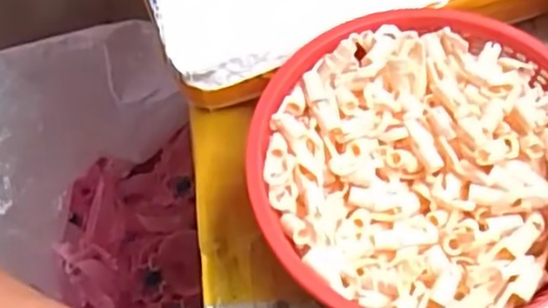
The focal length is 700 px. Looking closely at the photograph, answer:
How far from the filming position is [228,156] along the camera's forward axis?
315 mm

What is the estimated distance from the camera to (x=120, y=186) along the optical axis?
82.2 centimetres

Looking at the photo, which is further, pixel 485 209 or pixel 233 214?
pixel 233 214

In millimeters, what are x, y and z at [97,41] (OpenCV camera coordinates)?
(-149, -95, 588)

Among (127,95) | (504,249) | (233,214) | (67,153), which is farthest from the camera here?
(67,153)

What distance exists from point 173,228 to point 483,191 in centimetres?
47.8

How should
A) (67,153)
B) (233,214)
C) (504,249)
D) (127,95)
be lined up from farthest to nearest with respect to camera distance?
1. (67,153)
2. (127,95)
3. (233,214)
4. (504,249)

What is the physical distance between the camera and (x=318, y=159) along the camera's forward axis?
276 mm

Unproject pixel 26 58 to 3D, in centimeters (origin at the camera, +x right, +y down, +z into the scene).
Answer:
(-21.4, -8.2, 60.3)

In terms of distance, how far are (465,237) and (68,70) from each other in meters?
0.441

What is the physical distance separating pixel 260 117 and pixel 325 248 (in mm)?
58

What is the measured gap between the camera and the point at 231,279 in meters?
0.297

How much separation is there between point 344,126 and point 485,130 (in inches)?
2.17

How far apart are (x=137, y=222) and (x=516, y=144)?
19.96 inches

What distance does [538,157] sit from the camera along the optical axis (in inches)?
10.53

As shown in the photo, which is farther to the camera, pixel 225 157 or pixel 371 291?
pixel 225 157

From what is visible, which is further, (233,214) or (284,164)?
(233,214)

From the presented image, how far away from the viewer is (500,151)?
27.1 centimetres

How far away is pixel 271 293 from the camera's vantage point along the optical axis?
0.953 ft

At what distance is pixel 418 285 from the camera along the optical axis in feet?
0.837

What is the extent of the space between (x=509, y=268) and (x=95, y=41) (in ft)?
1.424

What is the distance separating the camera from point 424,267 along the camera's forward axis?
0.259 metres

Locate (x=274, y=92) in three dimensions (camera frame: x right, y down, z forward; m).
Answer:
(0.000, -0.025, 0.281)
